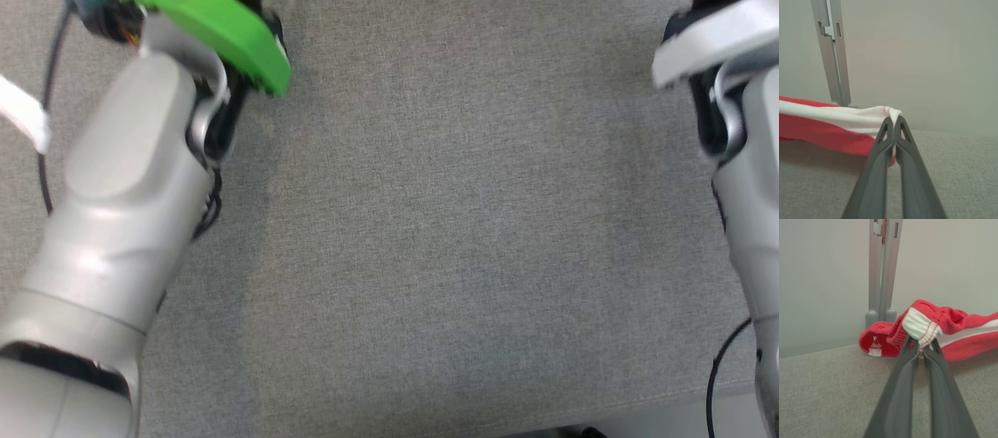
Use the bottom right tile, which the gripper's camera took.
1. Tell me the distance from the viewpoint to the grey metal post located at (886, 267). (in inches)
16.9in.
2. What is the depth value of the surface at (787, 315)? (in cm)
The camera is 45.4cm from the surface at (787, 315).
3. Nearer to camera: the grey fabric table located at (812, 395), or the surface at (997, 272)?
The grey fabric table located at (812, 395) is nearer the lens.
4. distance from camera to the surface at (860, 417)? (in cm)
Close to 15.6cm.
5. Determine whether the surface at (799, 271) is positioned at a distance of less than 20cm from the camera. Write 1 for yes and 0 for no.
0
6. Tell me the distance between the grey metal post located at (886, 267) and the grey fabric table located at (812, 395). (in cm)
About 36.4cm, straight-line.
